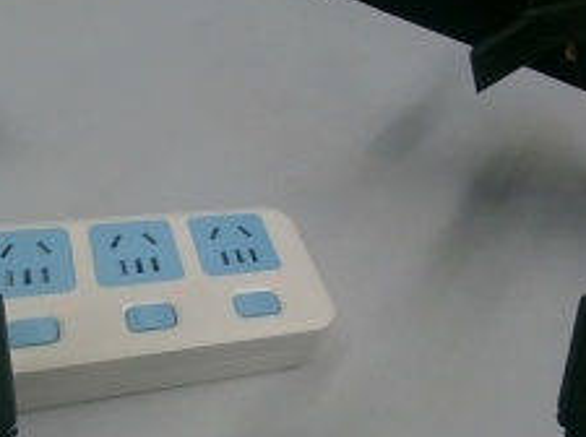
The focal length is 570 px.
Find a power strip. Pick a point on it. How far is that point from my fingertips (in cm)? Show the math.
Where the fingertips would meet: pixel (282, 313), depth ≈ 11.4 cm
Power strip: pixel (160, 300), depth ≈ 21.4 cm
Forward = object depth - fingertip depth = 21.4 - 11.4 = 10.0 cm
Right of the fingertips ≈ -3.8 cm
Down from the fingertips ≈ 0.2 cm
Distance = √(forward² + right² + down²) = √(10.0² + (-3.8)² + 0.2²) = 10.7 cm
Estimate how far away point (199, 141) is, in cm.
33.5
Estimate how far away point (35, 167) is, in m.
0.30
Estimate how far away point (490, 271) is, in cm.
30.3
